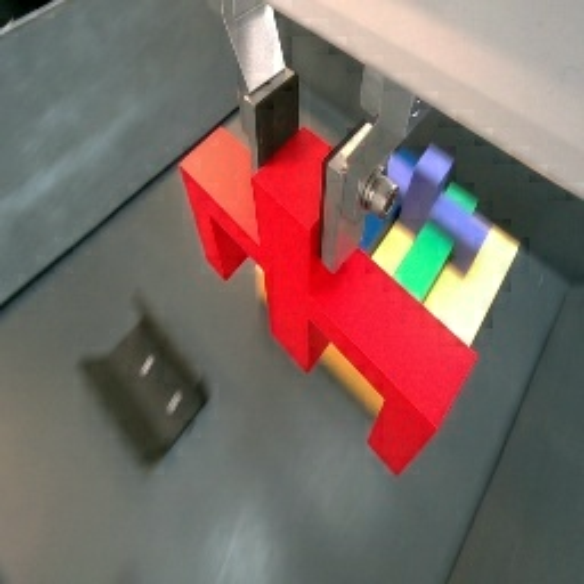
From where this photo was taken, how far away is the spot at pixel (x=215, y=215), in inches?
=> Approximately 7.5 inches.
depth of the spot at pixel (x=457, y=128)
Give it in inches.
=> It's 19.1 inches away.
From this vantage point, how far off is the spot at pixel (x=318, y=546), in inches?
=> The spot at pixel (x=318, y=546) sits about 13.9 inches away.
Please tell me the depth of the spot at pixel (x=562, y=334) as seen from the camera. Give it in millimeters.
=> Around 430 millimeters.
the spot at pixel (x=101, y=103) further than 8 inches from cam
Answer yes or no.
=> Yes
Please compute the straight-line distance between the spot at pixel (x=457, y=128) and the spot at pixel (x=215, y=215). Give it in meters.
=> Straight line: 0.424 meters.
